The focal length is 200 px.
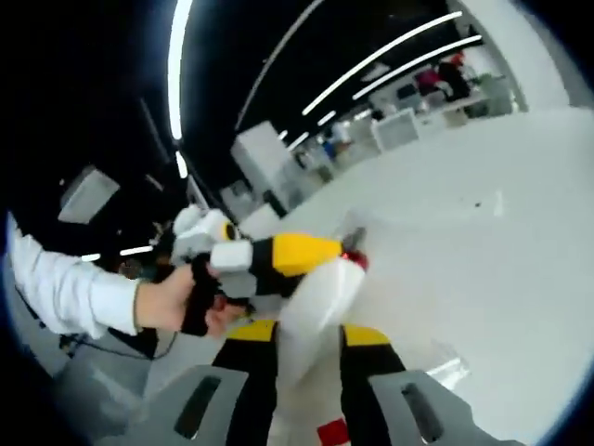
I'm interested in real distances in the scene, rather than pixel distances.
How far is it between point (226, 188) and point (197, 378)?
5.516 m

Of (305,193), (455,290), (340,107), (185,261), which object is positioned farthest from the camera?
(340,107)

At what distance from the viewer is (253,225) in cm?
203.0

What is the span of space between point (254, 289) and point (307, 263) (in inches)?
2.35

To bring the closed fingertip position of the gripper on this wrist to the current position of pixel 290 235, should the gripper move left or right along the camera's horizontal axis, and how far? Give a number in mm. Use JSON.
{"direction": "left", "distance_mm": 26}

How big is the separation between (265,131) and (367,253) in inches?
200.46

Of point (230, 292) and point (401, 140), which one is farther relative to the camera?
point (401, 140)

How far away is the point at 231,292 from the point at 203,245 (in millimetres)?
57

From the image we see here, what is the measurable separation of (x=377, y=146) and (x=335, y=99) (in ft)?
10.270

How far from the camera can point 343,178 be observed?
2.728 ft

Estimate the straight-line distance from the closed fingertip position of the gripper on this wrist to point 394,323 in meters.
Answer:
0.059

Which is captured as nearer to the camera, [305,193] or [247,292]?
[247,292]

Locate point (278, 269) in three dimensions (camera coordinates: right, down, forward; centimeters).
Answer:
(-2.2, 2.8, 14.3)

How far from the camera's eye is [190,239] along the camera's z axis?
0.182 meters

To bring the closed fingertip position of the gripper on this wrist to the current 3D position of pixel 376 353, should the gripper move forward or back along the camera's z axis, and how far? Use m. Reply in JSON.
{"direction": "back", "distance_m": 0.054}

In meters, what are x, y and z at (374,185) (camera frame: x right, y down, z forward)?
(0.169, -0.121, 0.478)

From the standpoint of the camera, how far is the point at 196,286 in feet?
0.558

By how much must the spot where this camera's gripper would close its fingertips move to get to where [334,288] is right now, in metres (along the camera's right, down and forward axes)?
(0.006, -0.017, 0.003)

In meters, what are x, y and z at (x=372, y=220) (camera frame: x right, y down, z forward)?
(0.106, -0.020, 0.314)

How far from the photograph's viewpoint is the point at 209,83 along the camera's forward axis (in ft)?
6.972

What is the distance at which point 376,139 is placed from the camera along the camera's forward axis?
1380mm

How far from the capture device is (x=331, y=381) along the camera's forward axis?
0.372 ft

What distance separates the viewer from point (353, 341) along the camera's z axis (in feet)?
0.281

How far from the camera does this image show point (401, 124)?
1310mm

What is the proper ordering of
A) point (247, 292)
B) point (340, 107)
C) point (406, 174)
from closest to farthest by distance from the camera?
point (247, 292), point (406, 174), point (340, 107)

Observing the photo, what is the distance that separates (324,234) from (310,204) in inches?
14.91

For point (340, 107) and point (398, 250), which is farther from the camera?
point (340, 107)
